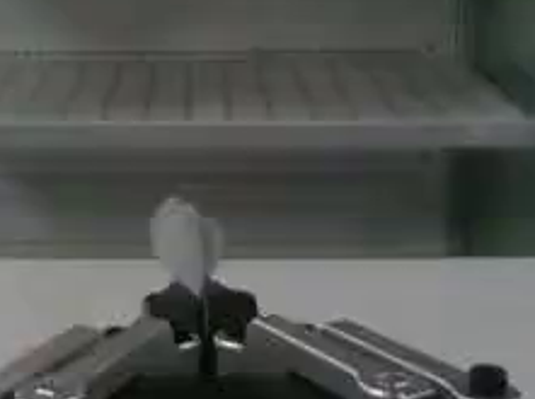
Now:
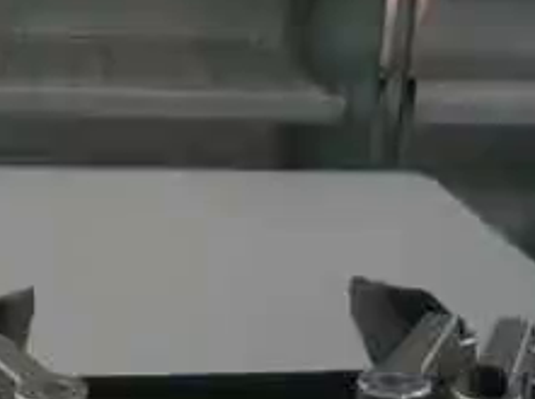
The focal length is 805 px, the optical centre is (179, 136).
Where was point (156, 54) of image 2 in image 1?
[318, 71]
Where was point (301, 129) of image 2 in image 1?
[482, 147]
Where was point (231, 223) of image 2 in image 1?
[516, 356]
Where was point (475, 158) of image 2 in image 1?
out of view
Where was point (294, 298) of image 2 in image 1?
out of view
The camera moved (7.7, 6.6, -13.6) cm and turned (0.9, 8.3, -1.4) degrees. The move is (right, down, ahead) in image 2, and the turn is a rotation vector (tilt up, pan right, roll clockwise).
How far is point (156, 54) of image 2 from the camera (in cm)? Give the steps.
Match in image 1: (318, 71)
Lens distortion: small
Without the rotation = (318, 71) rotated by (-0.9, -8.3, 1.4) degrees = (201, 87)
Parallax in x = 201 - 156 = 45 px
Pixels from centre = 201 - 179 = 22 px
Depth = (focal length * move right - pixels from centre * move ahead) / parallax = (805 * 7.7 - 22 * (-13.6)) / 45 = (6198.5 - (-299.2)) / 45 = 6497.7 / 45 = 144.4 cm
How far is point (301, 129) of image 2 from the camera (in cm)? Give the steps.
Match in image 1: (482, 147)
Lens distortion: small
Without the rotation = (482, 147) rotated by (-0.9, -8.3, 1.4) degrees = (355, 165)
Parallax in x = 355 - 301 = 54 px
Pixels from centre = 355 - 179 = 176 px
Depth = (focal length * move right - pixels from centre * move ahead) / parallax = (805 * 7.7 - 176 * (-13.6)) / 54 = (6198.5 - (-2393.6)) / 54 = 8592.1 / 54 = 159.1 cm
